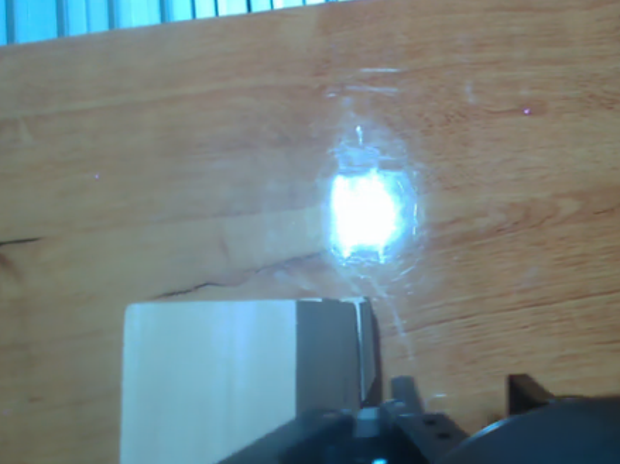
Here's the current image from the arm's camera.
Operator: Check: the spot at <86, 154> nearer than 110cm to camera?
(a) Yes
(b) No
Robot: (a)
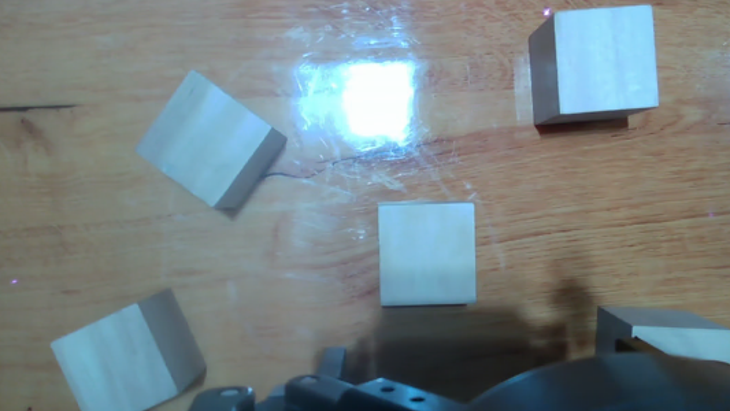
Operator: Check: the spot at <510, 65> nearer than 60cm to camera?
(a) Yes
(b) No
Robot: (a)
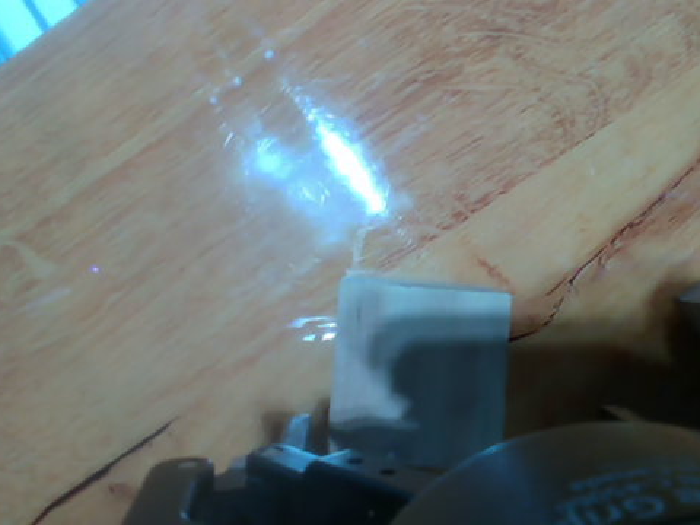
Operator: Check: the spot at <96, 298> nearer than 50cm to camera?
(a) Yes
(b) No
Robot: (a)
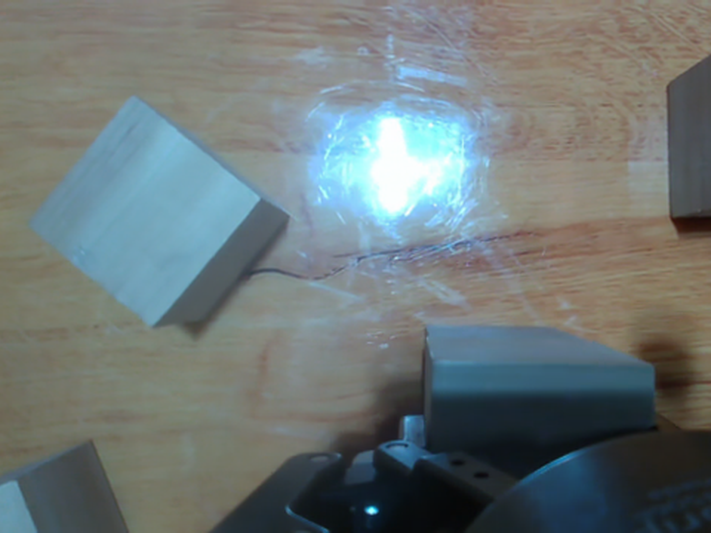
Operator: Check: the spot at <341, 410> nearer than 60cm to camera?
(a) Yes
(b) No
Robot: (a)
